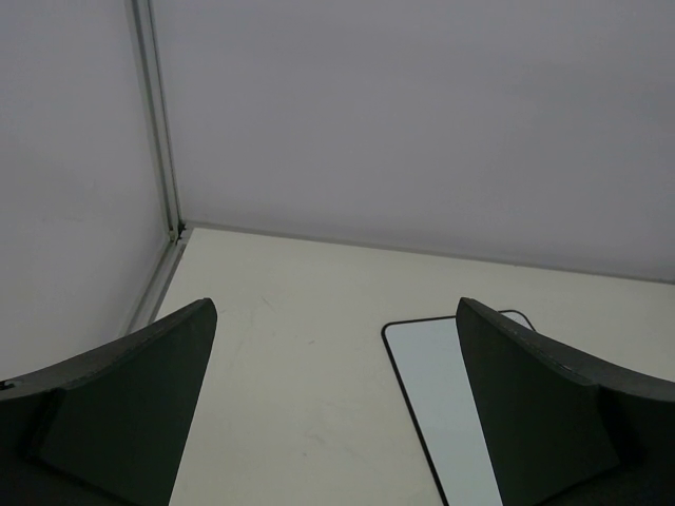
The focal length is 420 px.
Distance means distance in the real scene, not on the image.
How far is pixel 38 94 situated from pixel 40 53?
4.3 centimetres

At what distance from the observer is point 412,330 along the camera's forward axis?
730 mm

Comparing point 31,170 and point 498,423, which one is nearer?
point 498,423

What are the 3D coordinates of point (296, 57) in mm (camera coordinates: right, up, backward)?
(-70, 326, -663)

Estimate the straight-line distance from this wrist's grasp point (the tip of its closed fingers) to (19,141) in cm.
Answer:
44.4

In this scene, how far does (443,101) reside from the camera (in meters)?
0.698

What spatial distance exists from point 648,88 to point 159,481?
0.861 meters

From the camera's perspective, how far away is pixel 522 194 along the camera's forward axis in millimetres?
811

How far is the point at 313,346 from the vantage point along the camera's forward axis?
0.677 metres

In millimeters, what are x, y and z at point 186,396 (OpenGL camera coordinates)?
(-46, -41, -122)

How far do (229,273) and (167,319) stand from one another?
2.195 ft

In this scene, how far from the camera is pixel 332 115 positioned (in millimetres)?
722

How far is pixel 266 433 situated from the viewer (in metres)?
0.563

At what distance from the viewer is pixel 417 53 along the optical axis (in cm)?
65.1

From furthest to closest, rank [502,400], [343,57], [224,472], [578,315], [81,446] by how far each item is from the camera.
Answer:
[578,315] > [343,57] > [224,472] > [502,400] > [81,446]

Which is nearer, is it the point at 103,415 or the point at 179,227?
the point at 103,415

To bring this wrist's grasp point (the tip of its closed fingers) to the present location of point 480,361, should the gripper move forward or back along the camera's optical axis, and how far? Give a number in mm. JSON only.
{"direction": "back", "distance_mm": 22}

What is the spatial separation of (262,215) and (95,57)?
403 millimetres

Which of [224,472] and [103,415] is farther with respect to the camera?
[224,472]

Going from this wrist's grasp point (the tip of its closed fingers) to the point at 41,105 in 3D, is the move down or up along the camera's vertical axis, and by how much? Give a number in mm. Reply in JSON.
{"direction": "up", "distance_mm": 184}

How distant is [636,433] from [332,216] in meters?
0.812

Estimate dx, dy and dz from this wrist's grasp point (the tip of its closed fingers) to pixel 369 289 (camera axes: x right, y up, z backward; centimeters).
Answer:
(5.7, -3.9, -64.0)

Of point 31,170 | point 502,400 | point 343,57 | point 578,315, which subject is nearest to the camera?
point 502,400

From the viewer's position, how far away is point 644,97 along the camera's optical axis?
0.683 meters

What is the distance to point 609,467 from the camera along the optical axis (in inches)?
2.62

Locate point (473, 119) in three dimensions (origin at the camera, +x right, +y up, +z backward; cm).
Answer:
(23.1, 24.4, -71.7)

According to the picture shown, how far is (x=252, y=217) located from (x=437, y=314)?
42.2 cm
